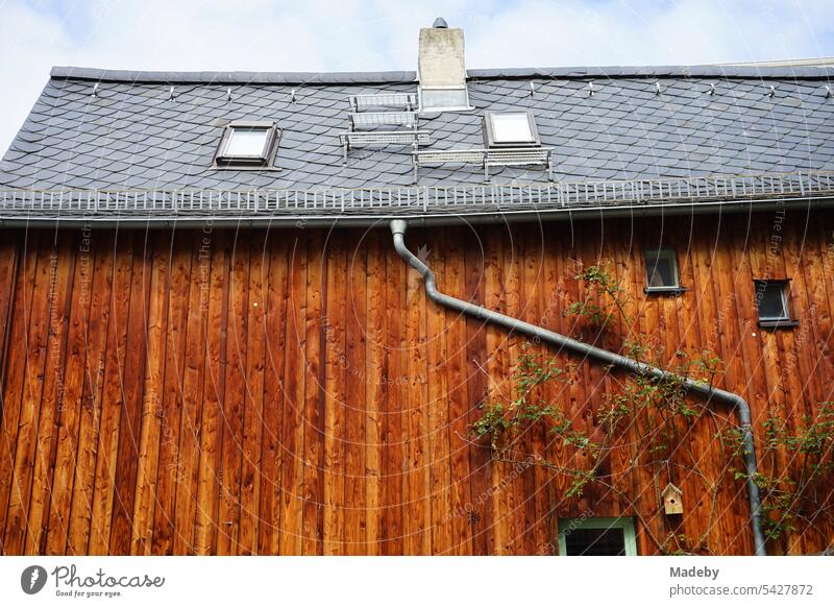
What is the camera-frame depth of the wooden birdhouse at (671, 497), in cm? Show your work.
Opposite edges: (670, 483), (673, 515)
Actual span parallel to the image plane ≈ 29.9 cm
Span in the image = sqrt((673 - 670)^2 + (515 - 483)^2) = 32 px
Focal length ≈ 780 px
Distance from the camera = focal length * actual span / span in the image = 780 * 29.9 / 32 = 728.8 cm
